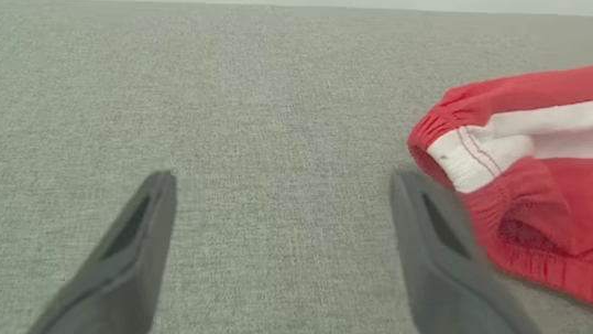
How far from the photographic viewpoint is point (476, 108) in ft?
0.707

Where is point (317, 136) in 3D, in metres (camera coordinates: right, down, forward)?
(0.011, -0.016, 0.274)

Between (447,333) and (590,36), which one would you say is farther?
(590,36)

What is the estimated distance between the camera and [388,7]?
649mm

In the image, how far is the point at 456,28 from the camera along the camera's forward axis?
0.418m

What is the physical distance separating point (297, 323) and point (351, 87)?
16.5cm

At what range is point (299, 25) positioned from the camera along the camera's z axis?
40.1 cm

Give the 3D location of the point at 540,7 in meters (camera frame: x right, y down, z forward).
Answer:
(0.303, -0.198, 0.673)

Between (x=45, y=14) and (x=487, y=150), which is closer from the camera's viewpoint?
(x=487, y=150)

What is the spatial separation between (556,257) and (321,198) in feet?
0.318

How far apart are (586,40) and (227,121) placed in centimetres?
30.4

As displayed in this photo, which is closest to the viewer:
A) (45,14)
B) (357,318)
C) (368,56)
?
(357,318)

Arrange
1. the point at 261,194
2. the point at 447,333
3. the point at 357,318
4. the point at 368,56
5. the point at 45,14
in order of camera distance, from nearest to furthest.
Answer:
the point at 447,333, the point at 357,318, the point at 261,194, the point at 368,56, the point at 45,14

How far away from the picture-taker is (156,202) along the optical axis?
0.099 metres

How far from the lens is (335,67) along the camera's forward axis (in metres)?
0.339

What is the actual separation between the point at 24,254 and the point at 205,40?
0.675 ft

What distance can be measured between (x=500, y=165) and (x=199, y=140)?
0.455 ft

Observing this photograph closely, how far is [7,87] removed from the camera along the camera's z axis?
0.297 metres

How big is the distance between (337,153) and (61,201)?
0.128 m

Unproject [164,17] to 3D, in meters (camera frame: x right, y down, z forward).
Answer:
(-0.099, -0.112, 0.401)

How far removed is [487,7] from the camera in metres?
0.665

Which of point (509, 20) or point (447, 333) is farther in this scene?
point (509, 20)

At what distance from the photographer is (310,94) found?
307mm
